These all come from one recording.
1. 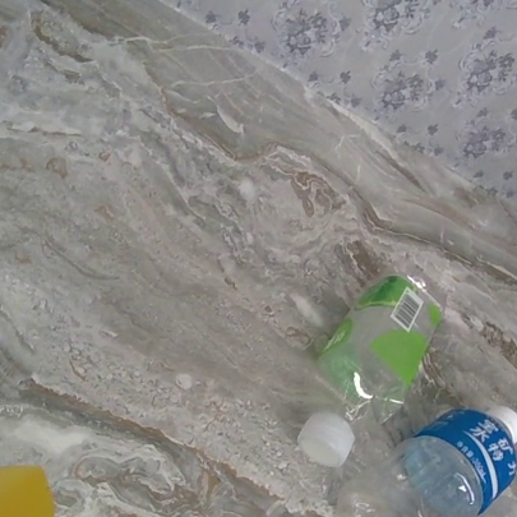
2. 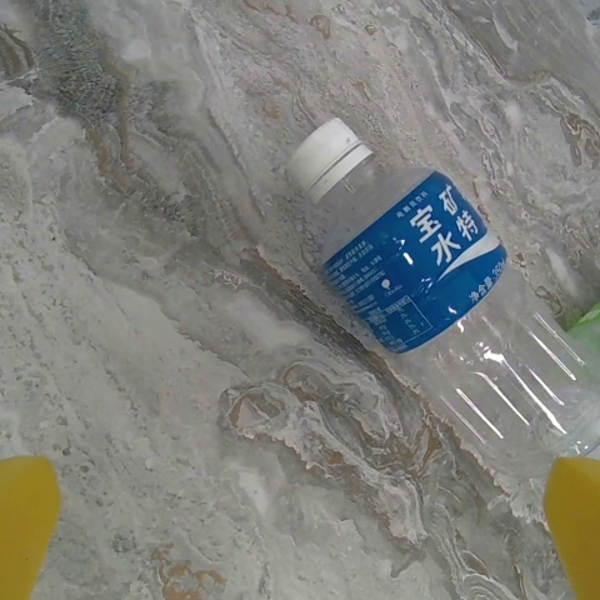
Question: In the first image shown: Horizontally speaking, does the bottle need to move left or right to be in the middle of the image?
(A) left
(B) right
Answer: A

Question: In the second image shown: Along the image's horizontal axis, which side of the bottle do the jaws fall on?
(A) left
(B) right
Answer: A

